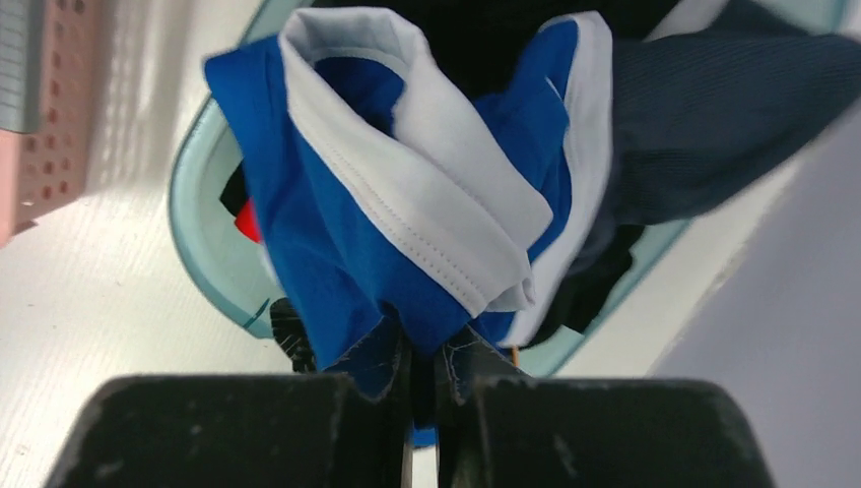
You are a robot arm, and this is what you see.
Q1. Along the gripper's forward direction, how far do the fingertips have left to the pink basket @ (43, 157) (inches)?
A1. 3.7 inches

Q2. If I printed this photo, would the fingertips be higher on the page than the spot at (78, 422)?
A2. Yes

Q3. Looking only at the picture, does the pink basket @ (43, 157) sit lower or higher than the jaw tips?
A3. Higher

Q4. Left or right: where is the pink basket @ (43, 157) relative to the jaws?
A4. Left

